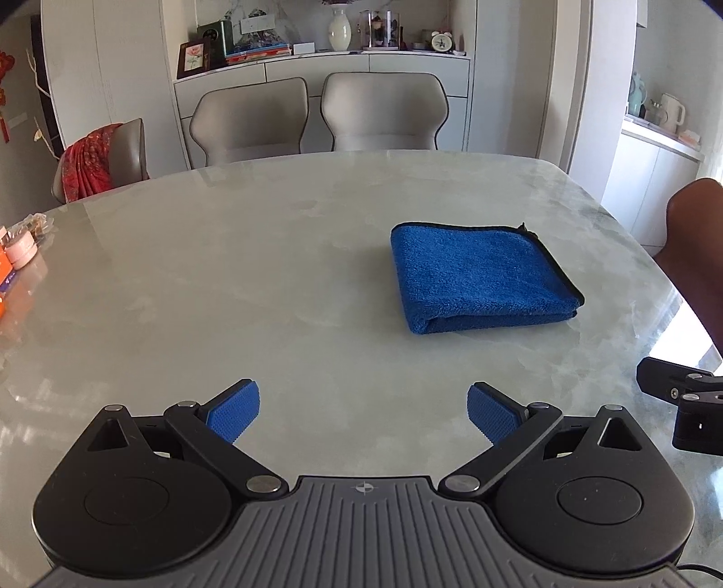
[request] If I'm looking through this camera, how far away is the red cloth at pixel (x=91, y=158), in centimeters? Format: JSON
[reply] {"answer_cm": 81.9}
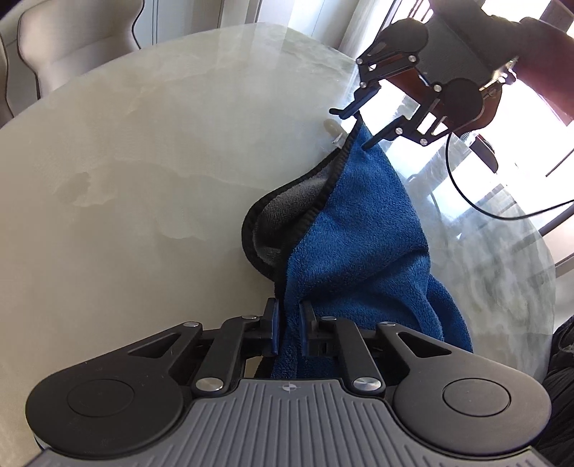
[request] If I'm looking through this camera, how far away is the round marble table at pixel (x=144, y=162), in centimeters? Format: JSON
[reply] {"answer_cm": 22.0}
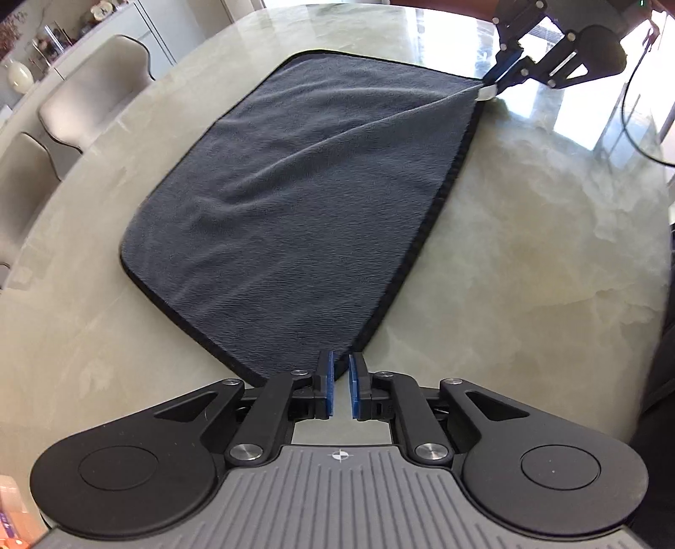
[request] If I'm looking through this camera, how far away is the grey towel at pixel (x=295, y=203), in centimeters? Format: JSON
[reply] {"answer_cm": 22.4}
